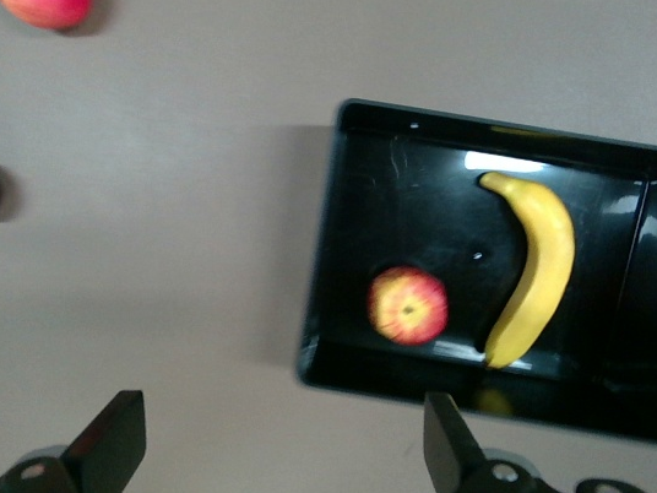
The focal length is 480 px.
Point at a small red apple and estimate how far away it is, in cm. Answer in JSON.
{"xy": [408, 304], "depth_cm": 42.2}
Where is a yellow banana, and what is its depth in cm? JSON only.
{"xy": [536, 270], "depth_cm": 43.9}
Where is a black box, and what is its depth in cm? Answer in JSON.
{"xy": [346, 244], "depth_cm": 48.4}
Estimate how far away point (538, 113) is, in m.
0.459
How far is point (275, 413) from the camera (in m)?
0.512
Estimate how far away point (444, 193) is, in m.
0.473
